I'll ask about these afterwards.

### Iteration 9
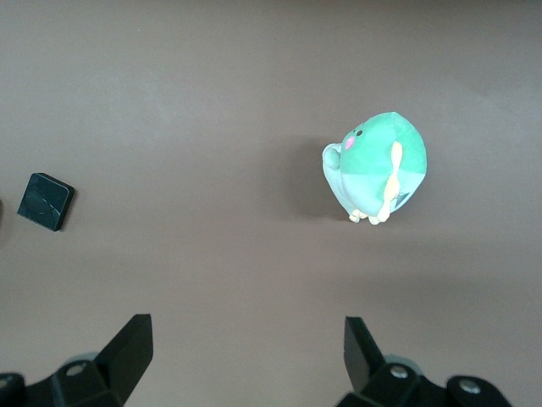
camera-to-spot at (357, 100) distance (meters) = 0.537
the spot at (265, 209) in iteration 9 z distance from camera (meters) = 0.566

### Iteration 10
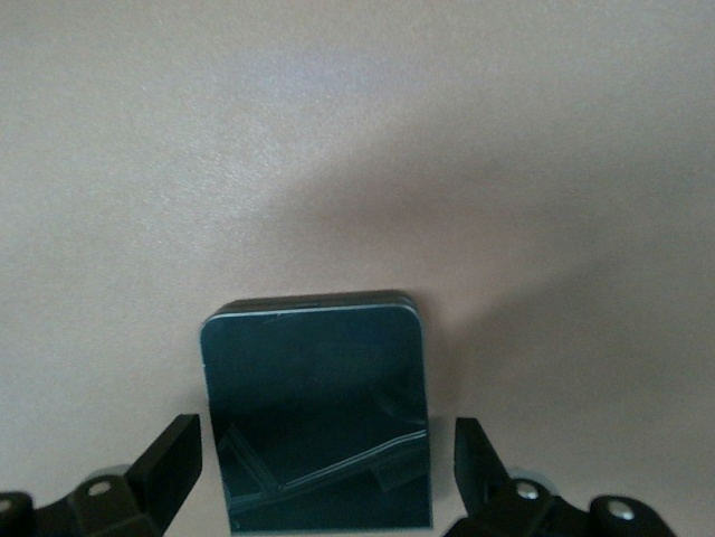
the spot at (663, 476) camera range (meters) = 0.156
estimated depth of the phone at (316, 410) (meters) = 0.142
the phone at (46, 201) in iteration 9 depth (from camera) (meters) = 0.563

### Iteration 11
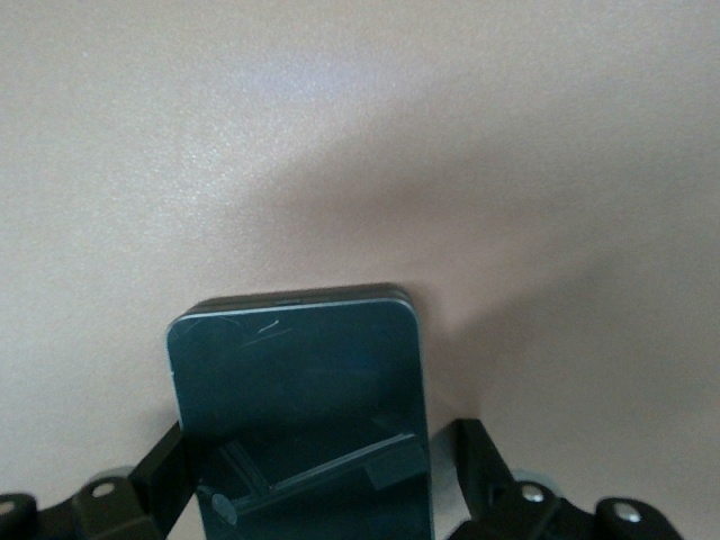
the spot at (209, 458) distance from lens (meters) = 0.128

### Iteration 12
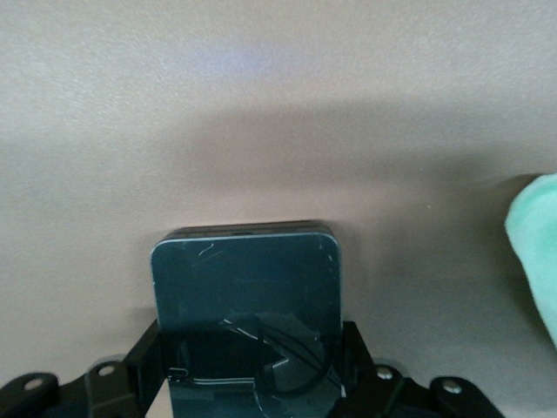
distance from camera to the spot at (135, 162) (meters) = 0.133
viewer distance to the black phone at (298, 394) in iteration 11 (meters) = 0.124
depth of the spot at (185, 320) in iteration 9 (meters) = 0.596

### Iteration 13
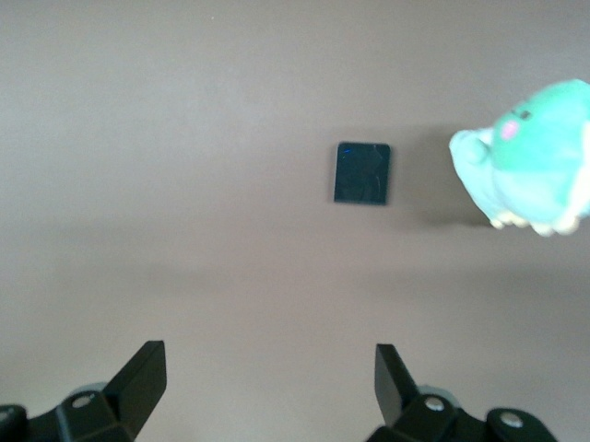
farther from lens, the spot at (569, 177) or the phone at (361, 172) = phone at (361, 172)
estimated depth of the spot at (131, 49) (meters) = 0.508
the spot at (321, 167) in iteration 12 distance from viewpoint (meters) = 0.136
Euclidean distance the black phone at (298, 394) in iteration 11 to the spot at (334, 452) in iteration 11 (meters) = 0.021
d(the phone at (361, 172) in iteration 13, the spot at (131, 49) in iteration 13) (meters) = 0.374
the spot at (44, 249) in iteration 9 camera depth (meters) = 0.590
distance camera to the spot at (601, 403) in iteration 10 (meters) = 0.152
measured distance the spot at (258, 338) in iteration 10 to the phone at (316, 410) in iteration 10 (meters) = 0.030
